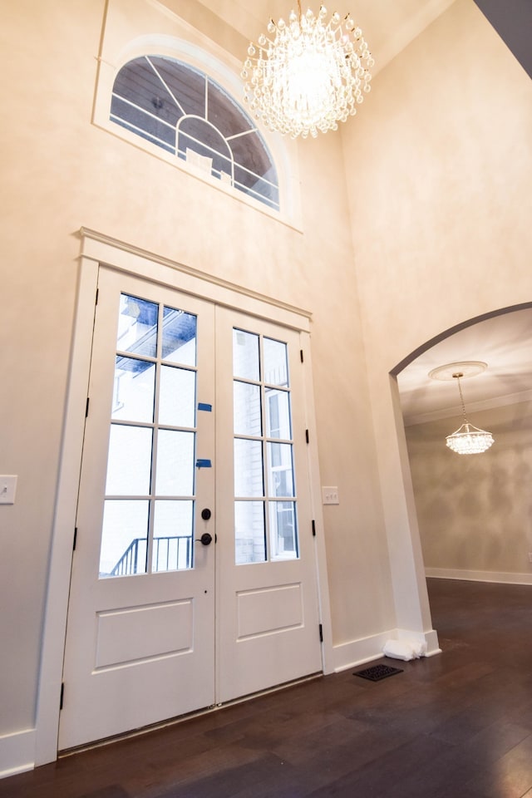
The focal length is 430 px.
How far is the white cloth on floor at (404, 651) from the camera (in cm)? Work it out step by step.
Opposite edges: (383, 647), (425, 652)
Actual size ≈ 32.0 cm
Apparent size = √((425 - 383)² + (652 - 647)²) = 42 px
Distance = focal length · actual size / apparent size = 430 · 32.0 / 42 = 327.6 cm
